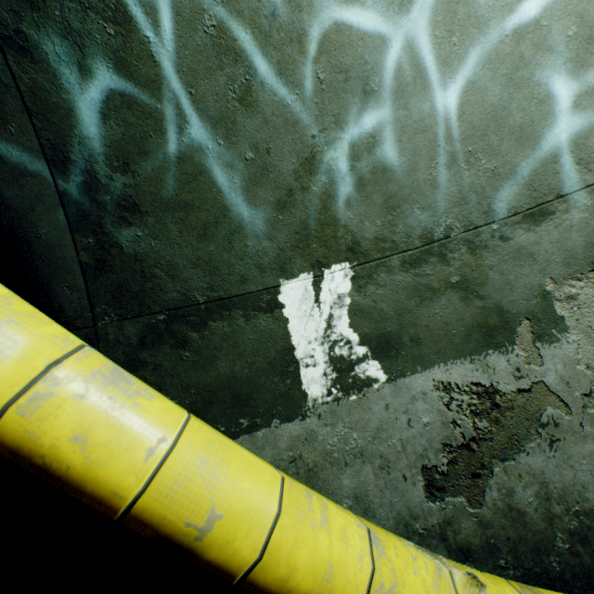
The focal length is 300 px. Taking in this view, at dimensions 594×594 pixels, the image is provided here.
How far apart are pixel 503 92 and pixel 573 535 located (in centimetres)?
293

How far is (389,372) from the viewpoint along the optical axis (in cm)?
223

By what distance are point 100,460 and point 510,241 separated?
272 cm

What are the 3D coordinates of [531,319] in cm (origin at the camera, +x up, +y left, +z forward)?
(-16, -169, 215)

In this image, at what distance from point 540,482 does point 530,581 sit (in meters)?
0.60

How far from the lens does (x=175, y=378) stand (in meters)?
2.07

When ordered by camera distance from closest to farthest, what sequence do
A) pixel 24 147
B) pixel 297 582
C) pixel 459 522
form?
pixel 297 582, pixel 24 147, pixel 459 522

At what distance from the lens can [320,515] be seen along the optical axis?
1240 mm

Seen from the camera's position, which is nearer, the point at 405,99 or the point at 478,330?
the point at 405,99

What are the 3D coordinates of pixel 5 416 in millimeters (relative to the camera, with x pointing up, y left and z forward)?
(-360, 880, 896)

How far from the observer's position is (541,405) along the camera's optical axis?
6.75 feet

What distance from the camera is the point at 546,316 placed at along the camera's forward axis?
6.98 ft

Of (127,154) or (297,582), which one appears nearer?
(297,582)

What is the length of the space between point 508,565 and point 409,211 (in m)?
2.49

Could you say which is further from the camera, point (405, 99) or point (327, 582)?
point (405, 99)

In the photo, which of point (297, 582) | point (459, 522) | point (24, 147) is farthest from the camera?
point (459, 522)

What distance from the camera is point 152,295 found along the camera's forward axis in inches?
82.7

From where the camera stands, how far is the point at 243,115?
1.96 meters

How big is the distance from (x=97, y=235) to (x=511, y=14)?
294 cm

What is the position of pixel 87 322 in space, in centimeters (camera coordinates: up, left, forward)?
(-17, 141, 200)

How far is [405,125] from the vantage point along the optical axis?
212 cm

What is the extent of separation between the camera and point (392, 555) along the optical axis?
1300 millimetres

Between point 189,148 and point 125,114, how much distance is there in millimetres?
387
